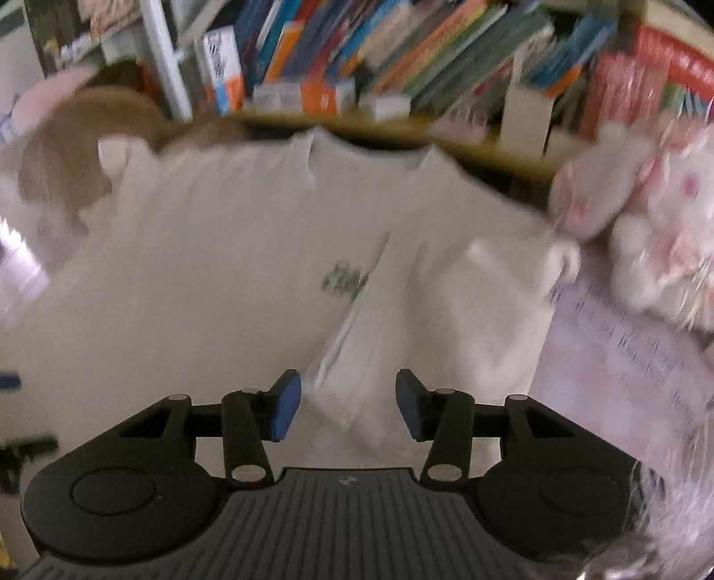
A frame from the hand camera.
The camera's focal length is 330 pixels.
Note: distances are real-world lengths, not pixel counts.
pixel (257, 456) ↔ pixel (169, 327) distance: 20.5 cm
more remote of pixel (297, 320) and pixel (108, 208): Pixel (108, 208)
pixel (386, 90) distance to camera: 37.2 cm
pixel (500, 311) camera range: 20.3 cm
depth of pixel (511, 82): 26.5 cm
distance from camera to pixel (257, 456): 6.1 cm
